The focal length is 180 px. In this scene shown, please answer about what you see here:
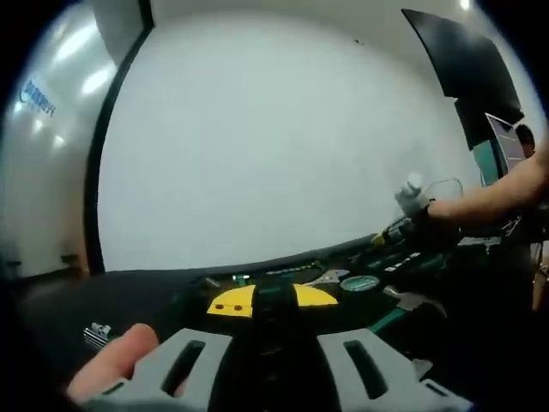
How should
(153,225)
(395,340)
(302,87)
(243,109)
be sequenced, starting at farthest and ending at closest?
(302,87), (243,109), (153,225), (395,340)

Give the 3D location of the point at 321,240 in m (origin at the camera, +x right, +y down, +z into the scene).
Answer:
(0.167, 0.134, 0.685)

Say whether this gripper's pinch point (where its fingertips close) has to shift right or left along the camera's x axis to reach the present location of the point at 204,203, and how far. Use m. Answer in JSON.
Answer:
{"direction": "left", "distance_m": 0.246}

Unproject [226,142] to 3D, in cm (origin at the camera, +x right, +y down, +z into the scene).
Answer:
(-18.7, -23.3, 61.9)

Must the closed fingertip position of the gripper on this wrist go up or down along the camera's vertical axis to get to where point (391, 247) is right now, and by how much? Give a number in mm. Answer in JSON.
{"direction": "down", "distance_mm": 45}

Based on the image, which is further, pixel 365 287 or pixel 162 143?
pixel 162 143

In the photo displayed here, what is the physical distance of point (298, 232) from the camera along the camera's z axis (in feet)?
2.17

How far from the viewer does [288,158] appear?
678 mm

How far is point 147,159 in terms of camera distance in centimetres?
53.1

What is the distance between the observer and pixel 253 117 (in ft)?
2.15

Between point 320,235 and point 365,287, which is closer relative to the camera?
point 365,287

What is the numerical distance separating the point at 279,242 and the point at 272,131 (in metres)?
0.42

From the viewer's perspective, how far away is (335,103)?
0.78 meters

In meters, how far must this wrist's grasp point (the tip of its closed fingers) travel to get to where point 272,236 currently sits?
0.51

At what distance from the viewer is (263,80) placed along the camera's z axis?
68.4 cm

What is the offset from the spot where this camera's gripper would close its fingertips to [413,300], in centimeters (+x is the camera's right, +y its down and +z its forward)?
(14.0, 4.6, 0.3)

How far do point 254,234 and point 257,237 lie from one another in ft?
0.05

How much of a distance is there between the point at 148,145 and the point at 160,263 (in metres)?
0.43

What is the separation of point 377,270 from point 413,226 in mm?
160

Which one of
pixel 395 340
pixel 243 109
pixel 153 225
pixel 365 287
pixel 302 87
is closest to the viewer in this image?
pixel 395 340

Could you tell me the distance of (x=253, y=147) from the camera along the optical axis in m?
0.65

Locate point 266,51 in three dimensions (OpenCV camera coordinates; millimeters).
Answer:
(-63, -824, 708)

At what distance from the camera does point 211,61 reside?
625 millimetres

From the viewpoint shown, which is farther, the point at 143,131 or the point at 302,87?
the point at 302,87

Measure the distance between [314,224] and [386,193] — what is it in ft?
1.49

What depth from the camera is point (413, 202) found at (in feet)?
0.99

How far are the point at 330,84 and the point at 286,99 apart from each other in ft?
1.04
